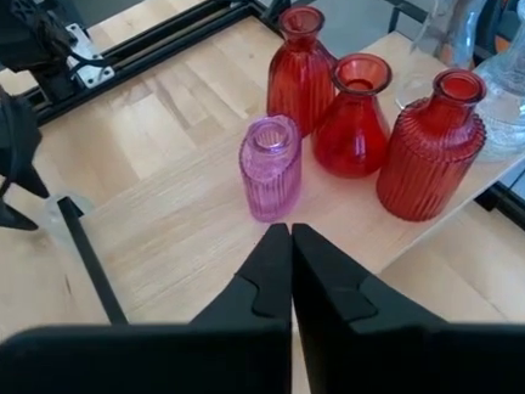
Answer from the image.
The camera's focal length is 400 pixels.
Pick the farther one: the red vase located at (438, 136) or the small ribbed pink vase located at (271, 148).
small ribbed pink vase
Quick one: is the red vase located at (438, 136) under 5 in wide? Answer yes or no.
yes
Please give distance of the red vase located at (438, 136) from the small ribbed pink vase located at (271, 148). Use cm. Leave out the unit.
11.2
